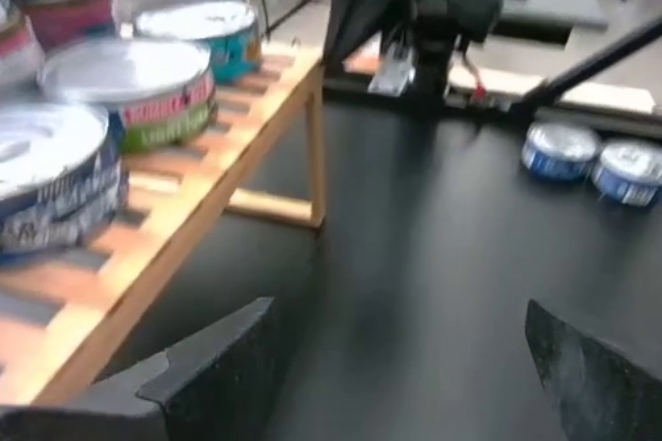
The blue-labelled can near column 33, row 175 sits 153 millimetres from the gripper's fingertips.
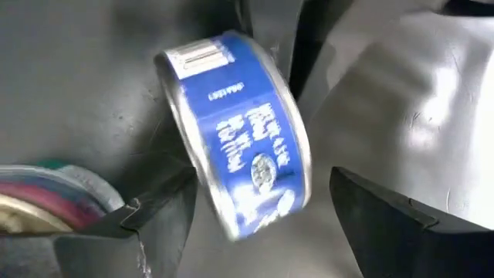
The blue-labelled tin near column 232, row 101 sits 48 millimetres from the gripper's fingertips.
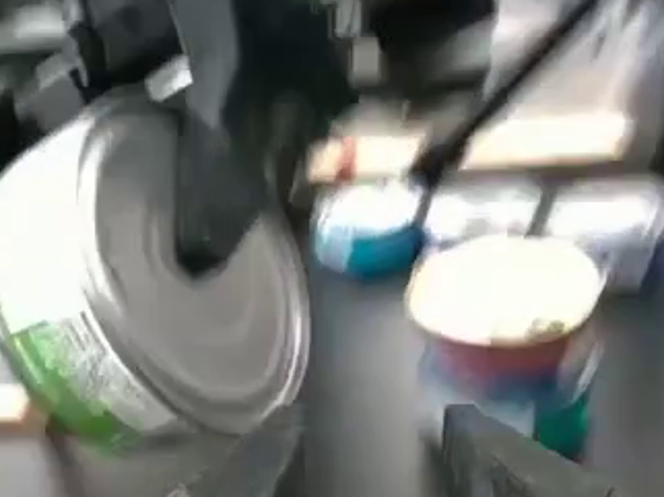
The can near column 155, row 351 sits 54 millimetres from the gripper's fingertips.
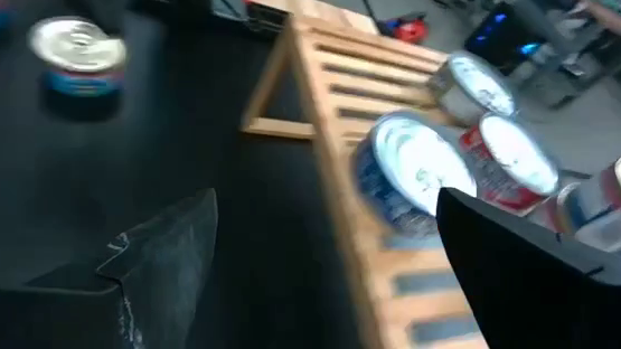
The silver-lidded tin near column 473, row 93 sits 274 millimetres from the gripper's fingertips.
